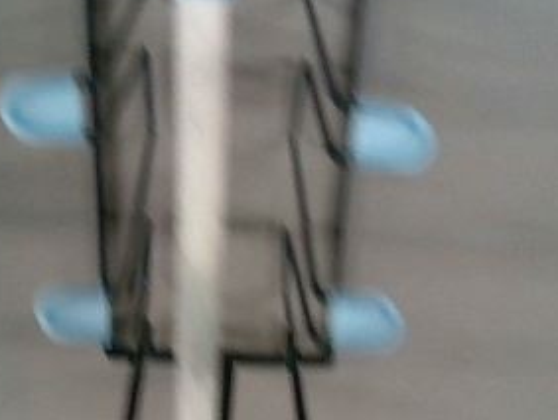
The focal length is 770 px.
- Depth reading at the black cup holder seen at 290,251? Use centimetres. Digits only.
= 41.9
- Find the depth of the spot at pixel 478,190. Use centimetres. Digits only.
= 40.7
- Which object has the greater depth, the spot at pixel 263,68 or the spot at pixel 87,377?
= spot at pixel 87,377
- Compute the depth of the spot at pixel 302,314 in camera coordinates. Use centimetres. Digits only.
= 43.5
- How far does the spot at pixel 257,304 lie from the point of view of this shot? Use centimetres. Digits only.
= 43.2
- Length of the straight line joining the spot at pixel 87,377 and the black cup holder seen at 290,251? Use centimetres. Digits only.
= 14.7
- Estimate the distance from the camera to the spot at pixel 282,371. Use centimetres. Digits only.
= 45.0
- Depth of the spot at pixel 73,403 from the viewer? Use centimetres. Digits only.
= 45.7
